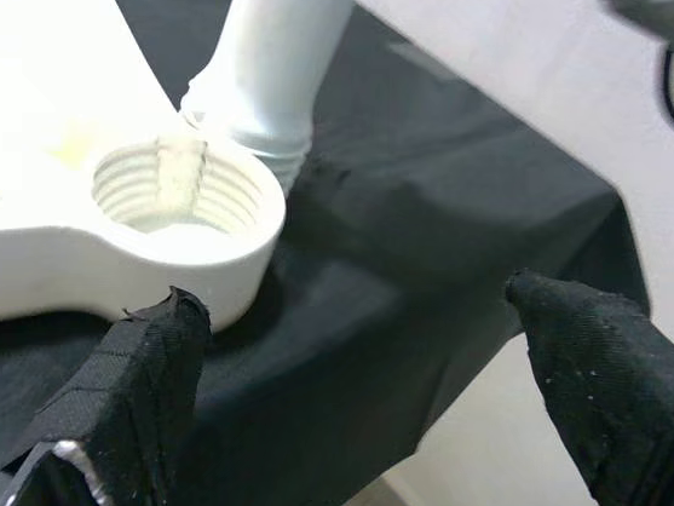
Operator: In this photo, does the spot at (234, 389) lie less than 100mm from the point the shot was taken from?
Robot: No.
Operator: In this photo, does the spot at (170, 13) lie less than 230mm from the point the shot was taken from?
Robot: No.
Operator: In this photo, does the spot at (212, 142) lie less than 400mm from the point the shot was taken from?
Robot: Yes.
